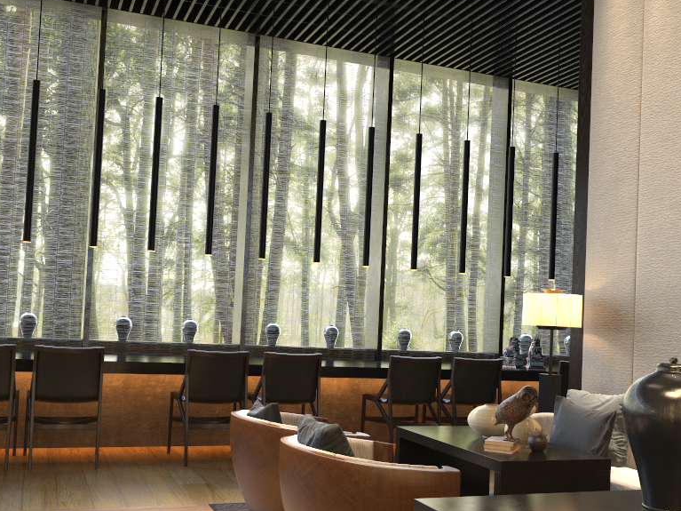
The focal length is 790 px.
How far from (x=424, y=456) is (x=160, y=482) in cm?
179

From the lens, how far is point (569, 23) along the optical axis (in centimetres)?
743

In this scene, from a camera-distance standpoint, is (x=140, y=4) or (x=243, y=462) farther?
(x=140, y=4)

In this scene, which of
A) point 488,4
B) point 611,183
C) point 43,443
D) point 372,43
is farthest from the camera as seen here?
point 372,43

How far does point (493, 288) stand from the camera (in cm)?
896

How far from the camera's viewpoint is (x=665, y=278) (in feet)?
15.2

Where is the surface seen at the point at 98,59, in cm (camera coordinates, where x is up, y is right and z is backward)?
(185, -228, -747)

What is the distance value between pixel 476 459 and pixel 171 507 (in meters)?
1.82

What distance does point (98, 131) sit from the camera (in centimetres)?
628

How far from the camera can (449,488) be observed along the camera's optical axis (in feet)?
9.42

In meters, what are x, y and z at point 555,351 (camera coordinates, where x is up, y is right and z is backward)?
(-3.02, 6.74, -24.65)

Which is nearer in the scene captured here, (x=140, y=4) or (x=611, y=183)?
(x=611, y=183)

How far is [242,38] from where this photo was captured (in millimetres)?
8174

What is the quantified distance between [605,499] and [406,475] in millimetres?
679

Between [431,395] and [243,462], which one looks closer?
[243,462]

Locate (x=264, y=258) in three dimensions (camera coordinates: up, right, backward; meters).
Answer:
(-0.02, -0.65, -6.71)

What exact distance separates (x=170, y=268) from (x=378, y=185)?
1285 centimetres

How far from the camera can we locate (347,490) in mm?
2782

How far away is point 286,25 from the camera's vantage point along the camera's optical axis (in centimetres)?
776

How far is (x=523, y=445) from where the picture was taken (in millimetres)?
3701

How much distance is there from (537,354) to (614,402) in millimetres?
2993

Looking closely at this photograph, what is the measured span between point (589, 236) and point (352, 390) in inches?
102

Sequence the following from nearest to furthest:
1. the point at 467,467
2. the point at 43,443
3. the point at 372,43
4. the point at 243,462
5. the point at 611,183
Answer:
the point at 243,462, the point at 467,467, the point at 611,183, the point at 43,443, the point at 372,43
